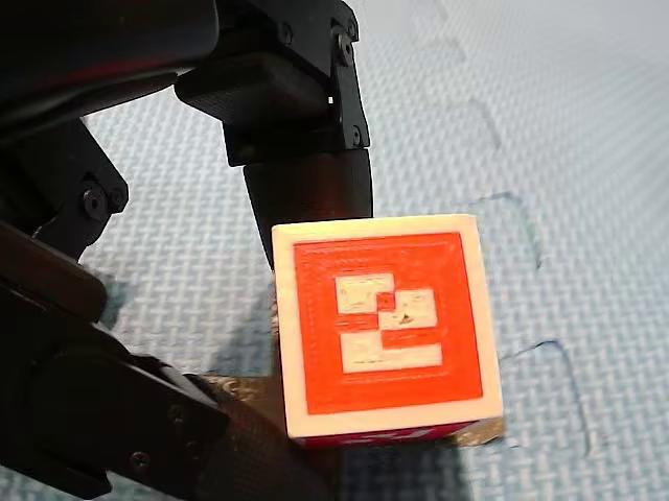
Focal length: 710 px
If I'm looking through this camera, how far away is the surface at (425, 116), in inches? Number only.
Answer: 9.2
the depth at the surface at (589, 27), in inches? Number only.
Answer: 12.0
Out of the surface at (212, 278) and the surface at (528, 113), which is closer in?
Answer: surface at (212, 278)
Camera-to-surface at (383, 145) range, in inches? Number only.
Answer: 8.7
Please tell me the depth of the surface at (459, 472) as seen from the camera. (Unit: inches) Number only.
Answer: 5.1
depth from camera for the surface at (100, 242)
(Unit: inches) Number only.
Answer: 7.4
